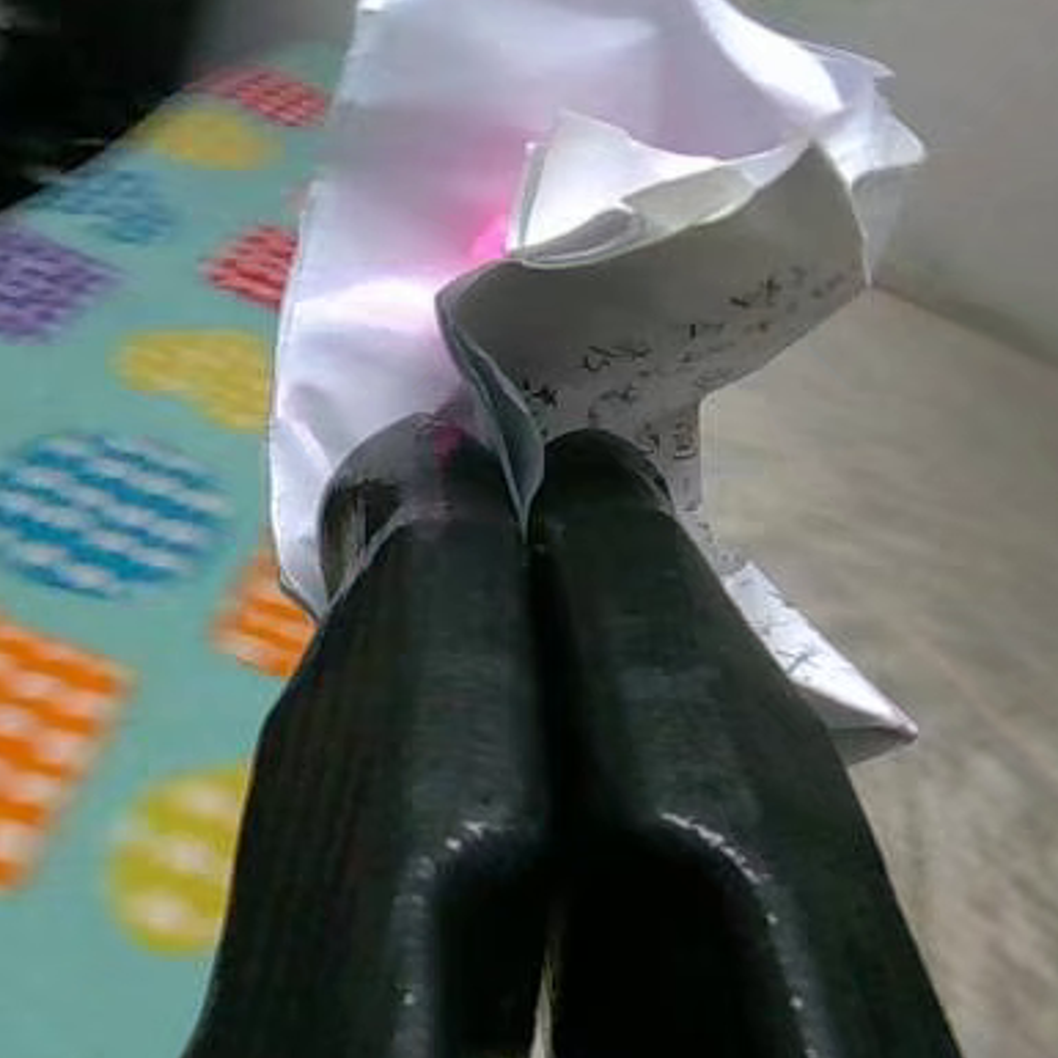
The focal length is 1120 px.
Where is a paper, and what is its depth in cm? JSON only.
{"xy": [647, 160], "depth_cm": 10.6}
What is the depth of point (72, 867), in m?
0.431
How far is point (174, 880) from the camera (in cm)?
44.0
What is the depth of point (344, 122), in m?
0.120
